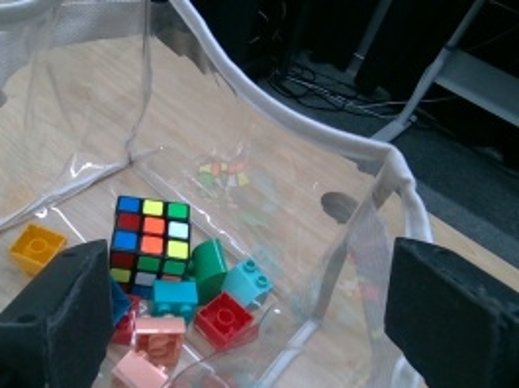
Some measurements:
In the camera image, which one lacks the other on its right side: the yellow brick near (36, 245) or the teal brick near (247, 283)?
the teal brick
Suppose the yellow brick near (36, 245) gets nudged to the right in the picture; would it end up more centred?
yes
